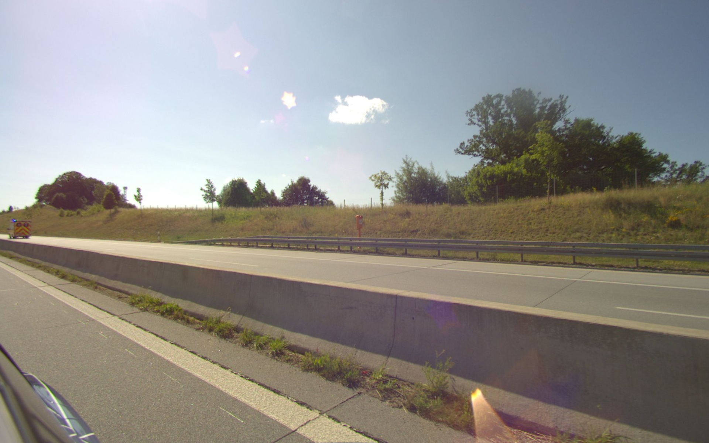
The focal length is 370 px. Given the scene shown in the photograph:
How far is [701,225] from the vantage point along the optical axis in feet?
48.3

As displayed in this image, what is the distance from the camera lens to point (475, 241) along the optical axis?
17342mm

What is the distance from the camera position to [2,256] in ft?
66.2

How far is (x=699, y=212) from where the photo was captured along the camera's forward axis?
15180 mm

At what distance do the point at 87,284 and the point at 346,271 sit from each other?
7.58m

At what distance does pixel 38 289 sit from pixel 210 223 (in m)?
38.1

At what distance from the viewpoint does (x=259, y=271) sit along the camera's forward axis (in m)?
13.5

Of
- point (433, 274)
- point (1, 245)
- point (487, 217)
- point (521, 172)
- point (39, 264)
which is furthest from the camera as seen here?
point (521, 172)

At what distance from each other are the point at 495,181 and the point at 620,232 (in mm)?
24530

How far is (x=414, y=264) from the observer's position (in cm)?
1510

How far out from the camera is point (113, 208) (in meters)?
76.3

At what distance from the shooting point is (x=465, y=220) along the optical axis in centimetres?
2286

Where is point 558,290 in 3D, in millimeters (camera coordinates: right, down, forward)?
(5000, 1634, 8803)

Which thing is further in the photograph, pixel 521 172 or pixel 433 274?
pixel 521 172

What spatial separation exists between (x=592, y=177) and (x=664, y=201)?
1455 inches

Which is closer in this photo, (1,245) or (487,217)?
(487,217)

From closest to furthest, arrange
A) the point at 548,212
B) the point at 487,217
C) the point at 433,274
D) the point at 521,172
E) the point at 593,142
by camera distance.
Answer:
1. the point at 433,274
2. the point at 548,212
3. the point at 487,217
4. the point at 521,172
5. the point at 593,142

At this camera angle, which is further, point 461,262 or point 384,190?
point 384,190

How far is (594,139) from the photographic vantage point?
6091cm

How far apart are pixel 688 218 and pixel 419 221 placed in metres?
13.6

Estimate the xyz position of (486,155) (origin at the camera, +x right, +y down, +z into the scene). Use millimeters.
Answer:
(23640, -10705, 63144)

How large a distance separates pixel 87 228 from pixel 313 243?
7178 centimetres

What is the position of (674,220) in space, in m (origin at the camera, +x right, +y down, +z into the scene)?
(13.43, 0.00, 15.19)
